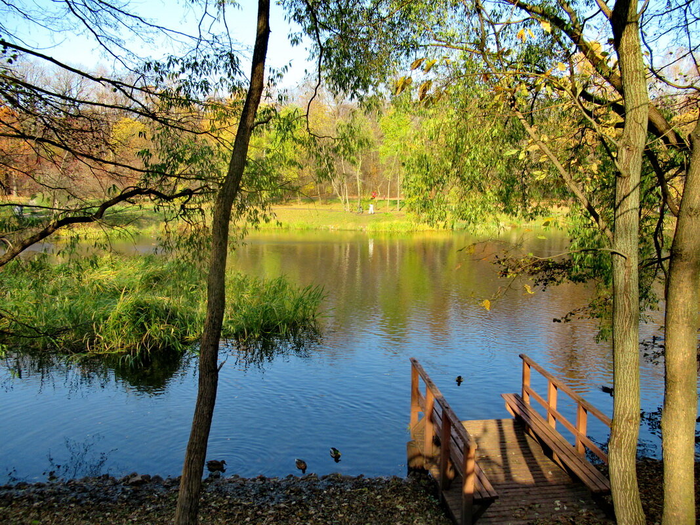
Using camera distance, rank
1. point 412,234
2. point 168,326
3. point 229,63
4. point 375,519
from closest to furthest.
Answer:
point 375,519 → point 229,63 → point 168,326 → point 412,234

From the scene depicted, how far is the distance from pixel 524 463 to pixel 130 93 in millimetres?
7167

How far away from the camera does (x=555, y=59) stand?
7.73 m

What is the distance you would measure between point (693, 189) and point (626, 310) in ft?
3.98

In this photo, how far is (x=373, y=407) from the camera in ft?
35.3

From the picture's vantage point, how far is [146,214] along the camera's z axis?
1314 inches

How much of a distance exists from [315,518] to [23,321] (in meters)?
10.3

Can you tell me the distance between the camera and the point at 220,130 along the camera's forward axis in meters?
8.55

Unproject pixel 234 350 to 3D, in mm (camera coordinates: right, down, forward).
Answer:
(-2946, 2235, 14508)

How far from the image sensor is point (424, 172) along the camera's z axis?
29.8 feet

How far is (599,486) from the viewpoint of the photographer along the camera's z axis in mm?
6344

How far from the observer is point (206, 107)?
8180 mm

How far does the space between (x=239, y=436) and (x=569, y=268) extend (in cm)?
614

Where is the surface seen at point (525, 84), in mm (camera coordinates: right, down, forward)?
(2155, -2183, 6969)

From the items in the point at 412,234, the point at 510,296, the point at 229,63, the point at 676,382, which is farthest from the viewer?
the point at 412,234

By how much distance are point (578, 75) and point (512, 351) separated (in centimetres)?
827

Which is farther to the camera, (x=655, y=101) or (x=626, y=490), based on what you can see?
(x=655, y=101)

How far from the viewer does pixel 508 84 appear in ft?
24.5

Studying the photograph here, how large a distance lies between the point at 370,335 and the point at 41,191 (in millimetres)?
9575

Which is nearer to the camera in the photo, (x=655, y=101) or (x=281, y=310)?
(x=655, y=101)

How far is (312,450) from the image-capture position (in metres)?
9.12

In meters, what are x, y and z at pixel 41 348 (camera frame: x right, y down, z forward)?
(-7.60, 2.12, 13.98)
